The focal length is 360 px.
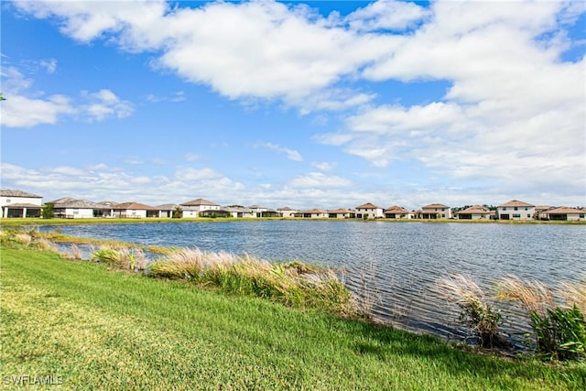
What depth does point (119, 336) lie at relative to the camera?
5836mm

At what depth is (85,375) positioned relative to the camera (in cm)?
453

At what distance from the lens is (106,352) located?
5.21 metres

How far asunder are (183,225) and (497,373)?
244ft

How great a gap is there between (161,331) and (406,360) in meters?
3.97

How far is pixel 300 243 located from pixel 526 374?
104ft

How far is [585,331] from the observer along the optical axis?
6219 millimetres

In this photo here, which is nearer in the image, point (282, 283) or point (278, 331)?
point (278, 331)

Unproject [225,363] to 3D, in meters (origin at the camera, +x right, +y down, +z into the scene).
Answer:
(-0.92, 2.29, 4.92)

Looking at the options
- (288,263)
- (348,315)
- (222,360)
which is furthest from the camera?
(288,263)

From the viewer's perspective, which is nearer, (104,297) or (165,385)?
(165,385)

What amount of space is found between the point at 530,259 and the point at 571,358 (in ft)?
72.4

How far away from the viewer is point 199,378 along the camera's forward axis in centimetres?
448

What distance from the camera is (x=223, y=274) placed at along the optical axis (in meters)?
11.6

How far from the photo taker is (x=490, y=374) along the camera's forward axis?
16.0ft

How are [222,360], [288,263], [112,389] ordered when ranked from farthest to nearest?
[288,263], [222,360], [112,389]

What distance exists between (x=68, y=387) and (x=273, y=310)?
4.47 metres

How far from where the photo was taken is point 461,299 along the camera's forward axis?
8359 millimetres

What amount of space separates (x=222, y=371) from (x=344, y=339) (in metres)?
2.40

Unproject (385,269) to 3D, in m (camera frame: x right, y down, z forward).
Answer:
(5.04, 4.02, 19.50)

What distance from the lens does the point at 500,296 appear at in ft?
36.5

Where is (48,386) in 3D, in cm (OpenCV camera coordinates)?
(-289, 226, 425)

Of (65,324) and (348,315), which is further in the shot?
(348,315)
